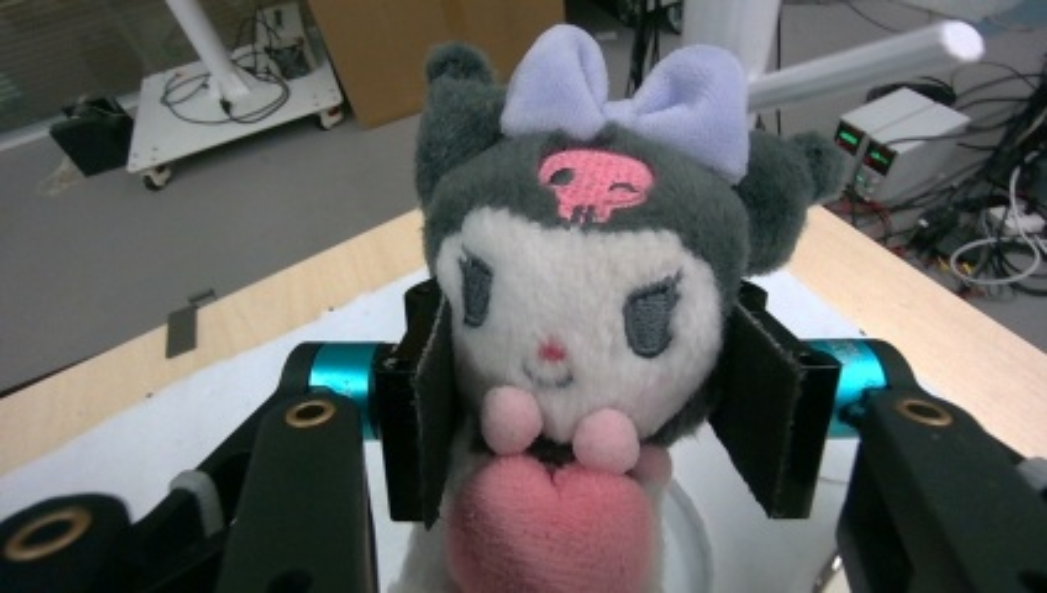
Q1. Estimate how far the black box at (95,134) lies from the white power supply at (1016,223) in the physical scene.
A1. Going straight from the white power supply at (1016,223) to the black box at (95,134) covers 245.9 centimetres.

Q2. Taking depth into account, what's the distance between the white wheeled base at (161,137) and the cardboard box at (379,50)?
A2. Straight-line distance, the white wheeled base at (161,137) to the cardboard box at (379,50): 75.3 centimetres.

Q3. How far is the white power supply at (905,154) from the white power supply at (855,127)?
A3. Going straight from the white power supply at (905,154) to the white power supply at (855,127) covers 11.2 centimetres.

